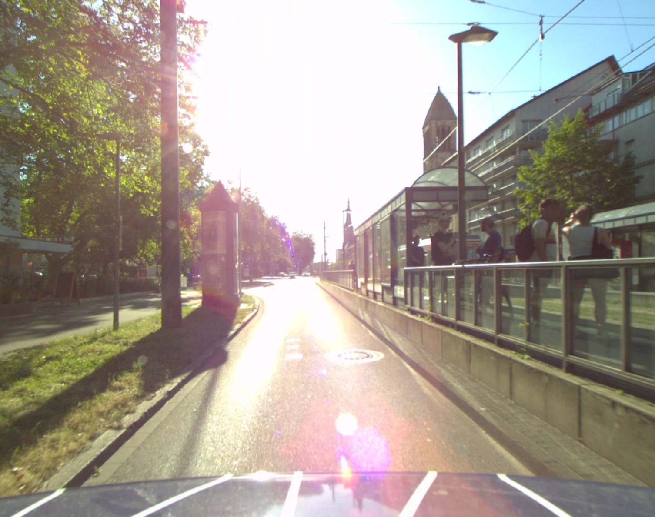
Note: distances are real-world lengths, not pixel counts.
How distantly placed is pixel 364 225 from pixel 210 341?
25.4ft

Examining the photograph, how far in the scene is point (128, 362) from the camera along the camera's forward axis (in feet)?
21.2

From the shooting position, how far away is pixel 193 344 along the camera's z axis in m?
8.43

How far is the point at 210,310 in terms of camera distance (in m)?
14.6

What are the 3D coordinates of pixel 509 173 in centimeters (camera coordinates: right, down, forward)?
(2088, -972, 4821)

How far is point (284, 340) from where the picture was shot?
9.31 meters

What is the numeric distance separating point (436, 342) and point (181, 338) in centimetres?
583

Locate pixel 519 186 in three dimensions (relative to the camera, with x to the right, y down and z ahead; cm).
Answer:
(2071, -779, 4539)

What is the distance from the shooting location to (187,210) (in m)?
33.3

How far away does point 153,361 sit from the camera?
6.77 metres

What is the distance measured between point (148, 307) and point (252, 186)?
6083 cm

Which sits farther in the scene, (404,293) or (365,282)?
(365,282)

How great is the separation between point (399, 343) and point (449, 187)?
4074 millimetres

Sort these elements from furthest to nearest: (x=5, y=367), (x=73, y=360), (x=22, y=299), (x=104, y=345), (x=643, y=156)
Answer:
(x=643, y=156) → (x=22, y=299) → (x=104, y=345) → (x=73, y=360) → (x=5, y=367)

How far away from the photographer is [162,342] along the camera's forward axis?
8319 mm

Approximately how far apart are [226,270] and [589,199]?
29.9 m

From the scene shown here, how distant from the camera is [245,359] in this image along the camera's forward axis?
7.50 m

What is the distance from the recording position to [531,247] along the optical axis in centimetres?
564

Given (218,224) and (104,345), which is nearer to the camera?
(104,345)

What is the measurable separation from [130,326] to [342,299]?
33.4 feet

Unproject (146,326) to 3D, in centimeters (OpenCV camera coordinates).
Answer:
(-500, 187, 1043)

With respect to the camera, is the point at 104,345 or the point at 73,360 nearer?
the point at 73,360

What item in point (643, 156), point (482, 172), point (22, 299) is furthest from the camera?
point (482, 172)
